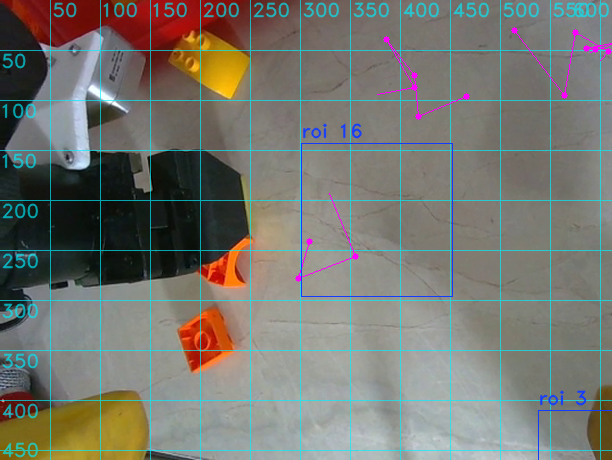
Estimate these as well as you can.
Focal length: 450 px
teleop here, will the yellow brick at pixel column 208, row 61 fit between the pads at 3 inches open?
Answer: Yes
